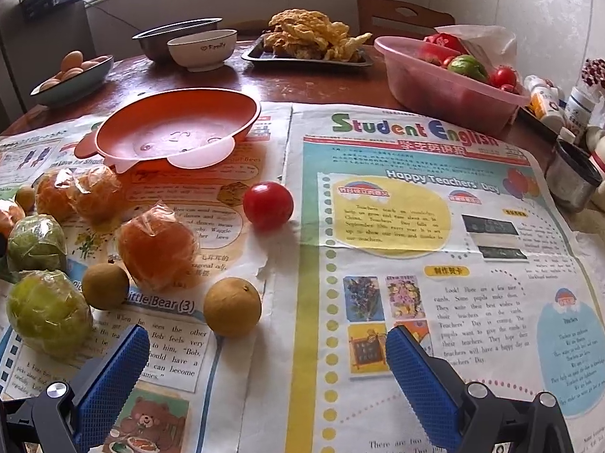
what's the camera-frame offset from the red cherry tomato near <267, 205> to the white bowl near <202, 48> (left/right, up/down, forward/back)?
left by 9.6 centimeters, up by 27.1 centimeters, forward by 19.3 centimeters
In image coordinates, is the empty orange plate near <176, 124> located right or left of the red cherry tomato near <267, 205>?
left
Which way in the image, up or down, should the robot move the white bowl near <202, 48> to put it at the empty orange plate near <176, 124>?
down
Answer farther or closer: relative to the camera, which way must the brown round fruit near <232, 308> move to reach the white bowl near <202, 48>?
farther
